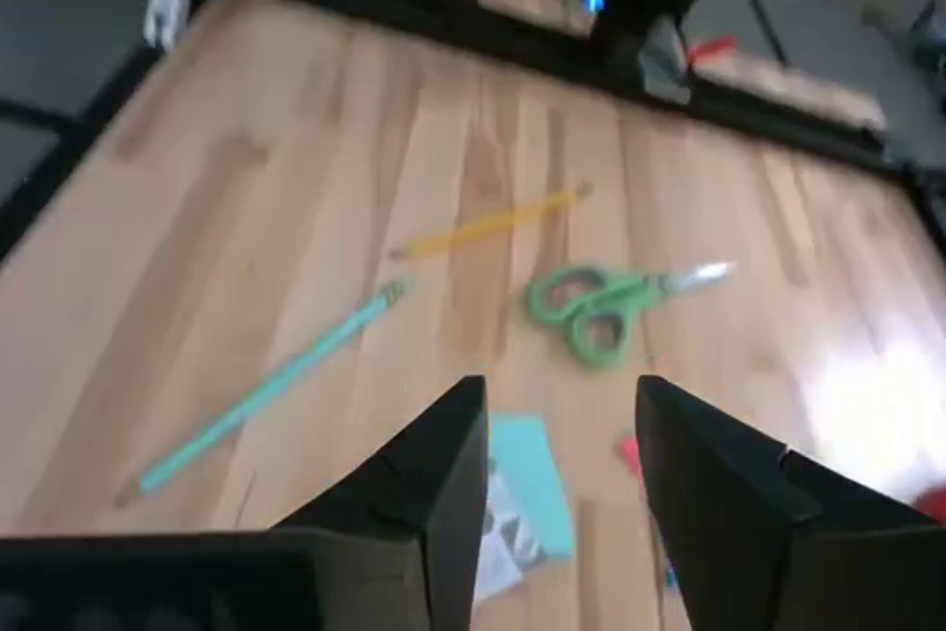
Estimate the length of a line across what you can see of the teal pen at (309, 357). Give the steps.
Physical size: about 17.6 cm
Edge pixels: (139, 490), (405, 283)
Size in pixels = sqrt((405 - 139)^2 + (490 - 283)^2) = 337 px
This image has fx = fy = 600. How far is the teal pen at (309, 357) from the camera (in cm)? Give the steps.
Depth = focal length * physical size / size in pixels = 600 * 17.6 / 337 = 31.3 cm
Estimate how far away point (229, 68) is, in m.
0.453
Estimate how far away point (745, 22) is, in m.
3.024
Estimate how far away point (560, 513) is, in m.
0.318
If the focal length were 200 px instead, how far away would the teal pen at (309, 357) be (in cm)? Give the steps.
Depth = focal length * physical size / size in pixels = 200 * 17.6 / 337 = 10.4 cm
